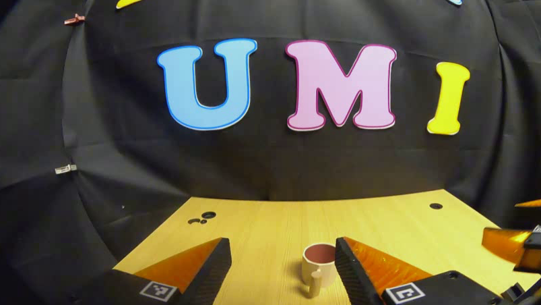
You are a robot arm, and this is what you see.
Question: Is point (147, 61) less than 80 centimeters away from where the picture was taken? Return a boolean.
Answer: true

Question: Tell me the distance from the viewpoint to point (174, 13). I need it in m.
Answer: 0.516

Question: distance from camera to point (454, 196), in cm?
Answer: 67.6

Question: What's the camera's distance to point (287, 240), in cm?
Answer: 56.4

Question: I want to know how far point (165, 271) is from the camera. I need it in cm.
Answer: 9.4

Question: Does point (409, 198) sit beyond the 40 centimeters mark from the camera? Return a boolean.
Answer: true

